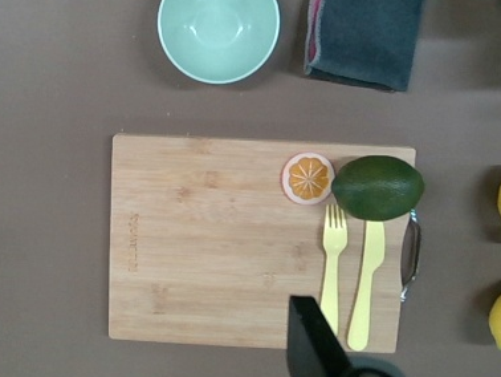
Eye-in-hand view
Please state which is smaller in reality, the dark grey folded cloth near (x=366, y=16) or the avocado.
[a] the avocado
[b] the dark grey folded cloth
[a] the avocado
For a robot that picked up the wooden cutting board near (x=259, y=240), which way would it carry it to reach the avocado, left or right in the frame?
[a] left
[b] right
[b] right
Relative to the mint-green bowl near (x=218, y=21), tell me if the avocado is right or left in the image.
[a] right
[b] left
[a] right
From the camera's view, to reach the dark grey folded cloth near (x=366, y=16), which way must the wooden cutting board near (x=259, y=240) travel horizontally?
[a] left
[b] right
[b] right
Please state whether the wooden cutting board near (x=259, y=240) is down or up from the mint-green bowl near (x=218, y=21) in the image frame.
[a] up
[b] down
[b] down
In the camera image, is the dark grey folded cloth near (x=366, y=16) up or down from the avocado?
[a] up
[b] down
[a] up
